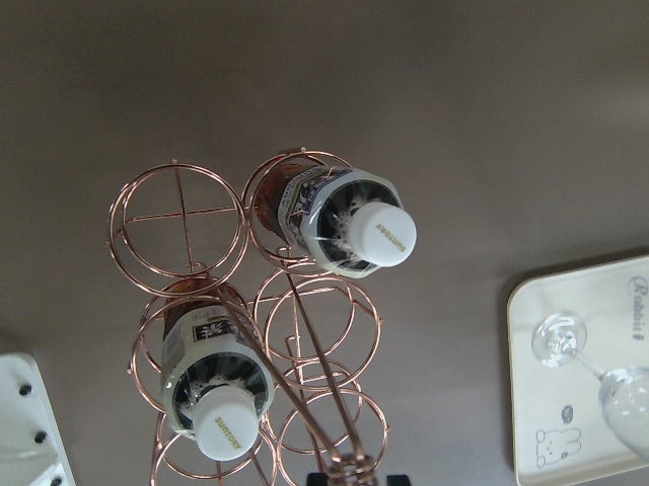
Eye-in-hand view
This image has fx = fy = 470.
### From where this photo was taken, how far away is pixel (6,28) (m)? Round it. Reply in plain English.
In camera coordinates, pixel (6,28) has a depth of 0.39m.

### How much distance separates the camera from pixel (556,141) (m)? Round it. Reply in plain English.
The distance between the lens and pixel (556,141) is 0.49m.

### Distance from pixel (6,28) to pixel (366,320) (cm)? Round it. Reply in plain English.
Between pixel (366,320) and pixel (6,28), the distance is 43cm.

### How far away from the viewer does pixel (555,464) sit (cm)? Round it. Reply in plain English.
The distance from the camera to pixel (555,464) is 62cm.

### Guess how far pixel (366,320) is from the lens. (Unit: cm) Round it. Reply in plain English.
The camera is separated from pixel (366,320) by 52cm.

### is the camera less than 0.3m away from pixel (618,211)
Nope

